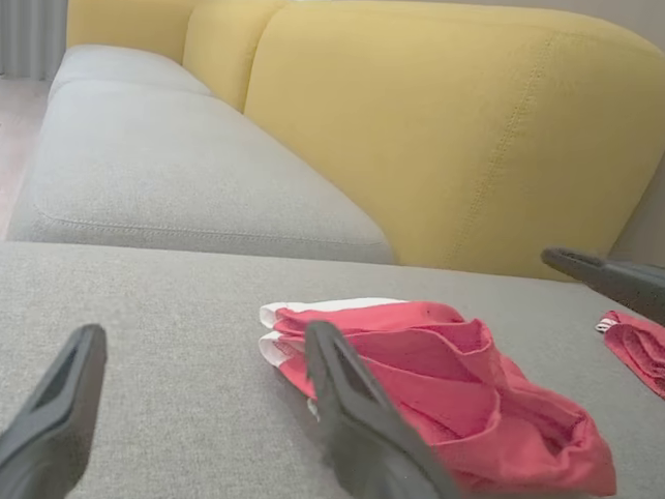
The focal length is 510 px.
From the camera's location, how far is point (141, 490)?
225mm

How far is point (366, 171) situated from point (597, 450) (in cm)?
74.1

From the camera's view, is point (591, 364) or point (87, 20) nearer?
point (591, 364)

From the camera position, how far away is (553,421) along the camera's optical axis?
31.3 cm

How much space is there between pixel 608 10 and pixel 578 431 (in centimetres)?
91.7

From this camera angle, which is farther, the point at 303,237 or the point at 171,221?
the point at 303,237

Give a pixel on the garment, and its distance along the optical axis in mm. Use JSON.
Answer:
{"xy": [449, 386], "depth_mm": 310}

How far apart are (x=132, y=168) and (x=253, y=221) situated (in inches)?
8.03

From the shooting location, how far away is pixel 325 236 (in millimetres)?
768

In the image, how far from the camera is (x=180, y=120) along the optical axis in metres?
1.11

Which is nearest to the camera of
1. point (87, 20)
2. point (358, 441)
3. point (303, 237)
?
point (358, 441)

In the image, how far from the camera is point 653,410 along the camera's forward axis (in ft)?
1.47

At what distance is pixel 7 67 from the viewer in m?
3.04

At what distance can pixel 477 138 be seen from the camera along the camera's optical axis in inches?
30.61

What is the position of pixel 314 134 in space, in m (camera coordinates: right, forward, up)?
(-0.044, 1.197, 0.260)

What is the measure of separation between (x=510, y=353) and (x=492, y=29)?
0.54 m

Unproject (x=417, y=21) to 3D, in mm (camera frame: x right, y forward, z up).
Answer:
(139, 973, 395)

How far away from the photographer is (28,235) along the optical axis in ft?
1.93
